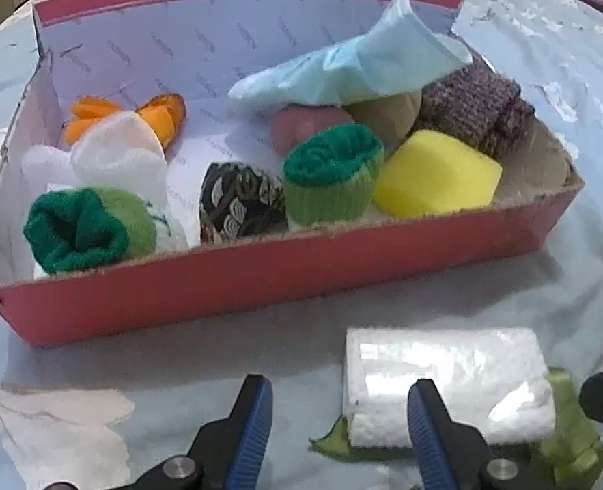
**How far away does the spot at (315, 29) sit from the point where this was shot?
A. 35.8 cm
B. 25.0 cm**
B

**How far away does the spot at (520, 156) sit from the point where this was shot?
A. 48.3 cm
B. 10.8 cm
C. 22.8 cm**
C

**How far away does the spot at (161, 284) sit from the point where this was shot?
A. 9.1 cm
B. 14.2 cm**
B

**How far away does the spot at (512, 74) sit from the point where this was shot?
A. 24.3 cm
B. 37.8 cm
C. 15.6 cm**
B

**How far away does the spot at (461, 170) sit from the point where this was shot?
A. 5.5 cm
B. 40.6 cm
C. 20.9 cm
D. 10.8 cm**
C

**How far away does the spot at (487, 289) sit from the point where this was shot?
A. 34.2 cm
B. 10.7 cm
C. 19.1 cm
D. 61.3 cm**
C

